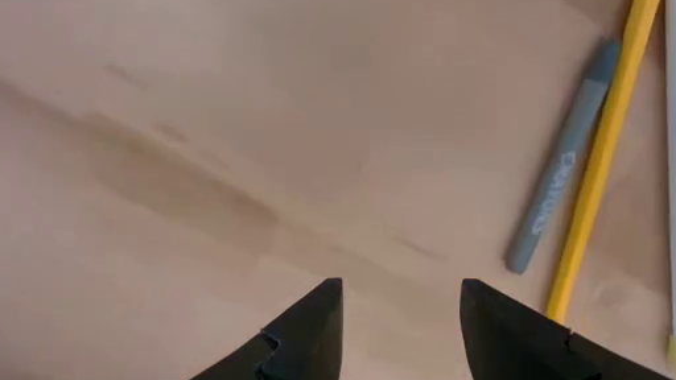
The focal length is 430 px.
Question: If you covered the half of the photo that doesn't show the grey crayon, which half would stay visible, right or left?
A: left
B: right
Answer: B

Question: Coming at the grey crayon from the side nearest the gripper: is that from the left or right in the image?
A: left
B: right
Answer: A

